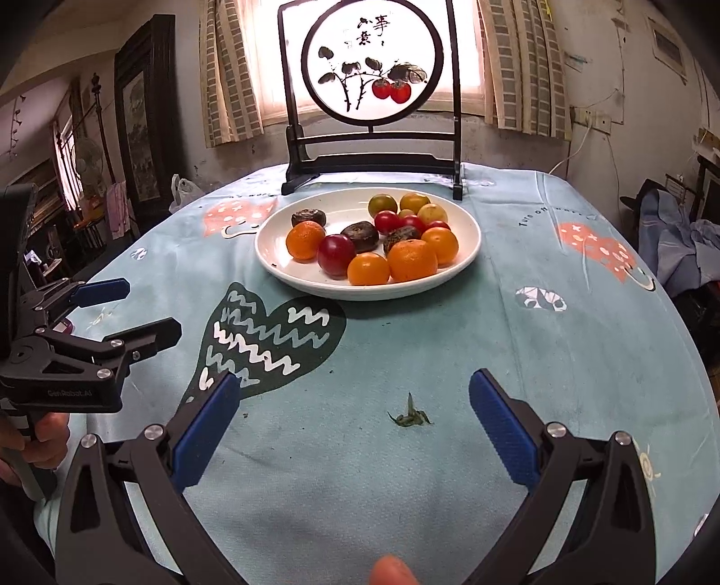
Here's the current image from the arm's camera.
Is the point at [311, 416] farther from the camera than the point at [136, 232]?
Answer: No.
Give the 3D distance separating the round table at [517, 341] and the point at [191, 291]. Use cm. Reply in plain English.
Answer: Roughly 33.9 centimetres.
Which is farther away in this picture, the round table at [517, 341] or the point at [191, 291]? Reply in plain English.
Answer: The point at [191, 291] is further away.
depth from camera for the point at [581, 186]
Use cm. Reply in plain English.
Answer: The camera is 81.1 centimetres from the point at [581, 186].
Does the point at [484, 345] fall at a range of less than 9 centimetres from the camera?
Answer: No.
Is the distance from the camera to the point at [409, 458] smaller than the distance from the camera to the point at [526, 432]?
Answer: No.
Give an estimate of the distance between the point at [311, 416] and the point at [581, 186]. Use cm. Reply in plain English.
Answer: roughly 128.1 centimetres
